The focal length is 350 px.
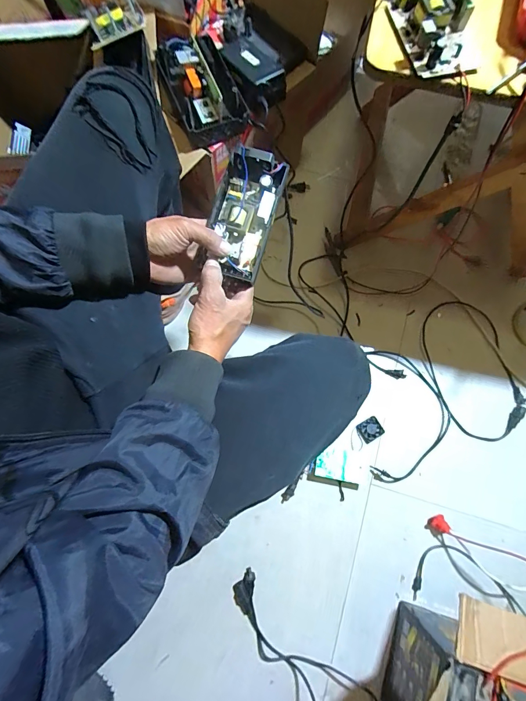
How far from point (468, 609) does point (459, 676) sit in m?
0.097

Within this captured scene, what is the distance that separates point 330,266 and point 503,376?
52.5cm

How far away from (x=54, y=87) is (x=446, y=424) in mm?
1203

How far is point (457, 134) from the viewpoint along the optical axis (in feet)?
3.349

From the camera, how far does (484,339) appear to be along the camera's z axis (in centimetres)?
91.2

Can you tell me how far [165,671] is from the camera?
0.741 metres

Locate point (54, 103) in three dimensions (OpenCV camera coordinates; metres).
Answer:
(-0.484, -0.574, 0.811)

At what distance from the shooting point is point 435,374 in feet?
2.913

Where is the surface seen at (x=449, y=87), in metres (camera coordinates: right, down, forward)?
(0.221, -0.312, 0.416)

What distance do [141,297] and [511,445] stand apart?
2.979ft

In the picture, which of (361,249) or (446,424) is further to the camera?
(361,249)

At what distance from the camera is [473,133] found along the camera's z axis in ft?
3.547

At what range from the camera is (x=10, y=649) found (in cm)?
19.3

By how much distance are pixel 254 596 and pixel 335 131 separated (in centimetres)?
126.7

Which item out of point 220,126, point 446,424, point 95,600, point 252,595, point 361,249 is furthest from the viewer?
point 361,249

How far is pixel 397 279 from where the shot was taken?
942 millimetres

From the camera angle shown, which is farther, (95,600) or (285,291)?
(285,291)

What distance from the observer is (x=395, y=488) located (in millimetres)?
825

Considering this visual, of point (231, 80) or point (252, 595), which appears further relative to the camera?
point (252, 595)

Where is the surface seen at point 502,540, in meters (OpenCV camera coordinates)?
(0.549, 0.436, 0.802)

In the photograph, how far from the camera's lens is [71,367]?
387 mm

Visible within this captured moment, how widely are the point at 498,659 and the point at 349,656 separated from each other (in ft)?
0.968

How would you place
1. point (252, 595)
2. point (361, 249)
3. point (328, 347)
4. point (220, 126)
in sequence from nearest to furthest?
point (328, 347) < point (220, 126) < point (252, 595) < point (361, 249)
